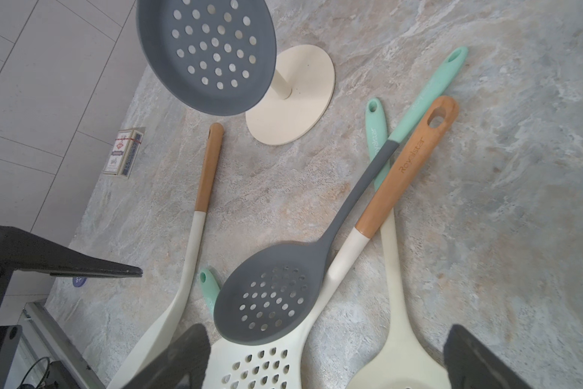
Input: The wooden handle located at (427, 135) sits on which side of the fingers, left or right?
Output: right
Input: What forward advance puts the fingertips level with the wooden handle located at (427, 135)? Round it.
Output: 14 centimetres
